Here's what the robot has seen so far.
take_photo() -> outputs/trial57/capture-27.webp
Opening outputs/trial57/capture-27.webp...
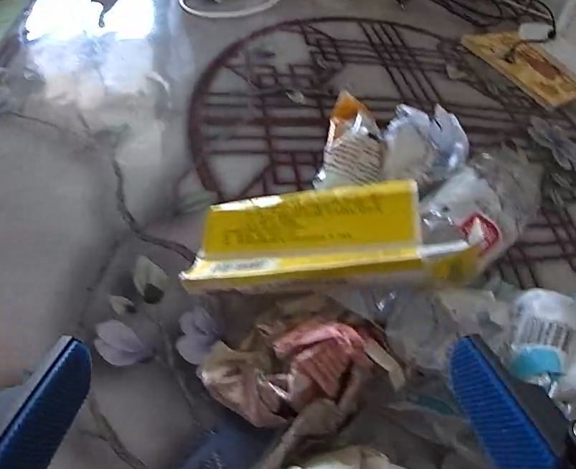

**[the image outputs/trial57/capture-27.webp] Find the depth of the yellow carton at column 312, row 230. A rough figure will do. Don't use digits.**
twenty-two centimetres

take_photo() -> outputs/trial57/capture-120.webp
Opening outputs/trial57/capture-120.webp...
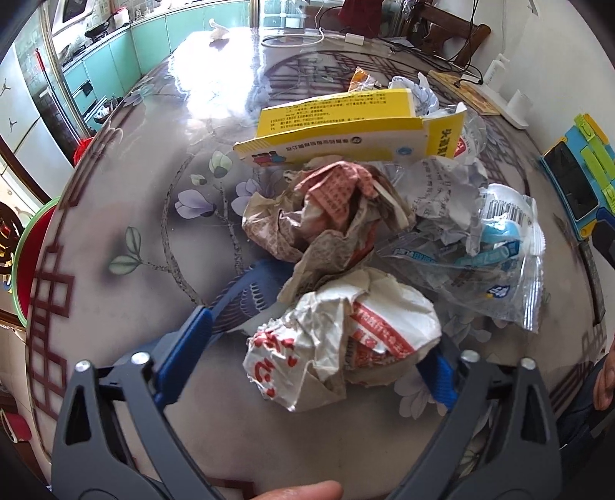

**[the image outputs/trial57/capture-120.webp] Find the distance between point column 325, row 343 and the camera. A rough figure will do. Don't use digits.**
seven centimetres

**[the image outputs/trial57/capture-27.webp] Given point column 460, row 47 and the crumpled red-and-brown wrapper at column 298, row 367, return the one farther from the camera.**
point column 460, row 47

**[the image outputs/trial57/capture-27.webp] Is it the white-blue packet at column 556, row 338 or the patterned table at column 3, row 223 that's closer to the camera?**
the white-blue packet

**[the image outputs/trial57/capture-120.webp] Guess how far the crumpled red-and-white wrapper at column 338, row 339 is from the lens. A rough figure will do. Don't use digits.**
seven centimetres

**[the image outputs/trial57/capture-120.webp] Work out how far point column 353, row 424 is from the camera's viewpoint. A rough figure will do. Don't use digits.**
eleven centimetres

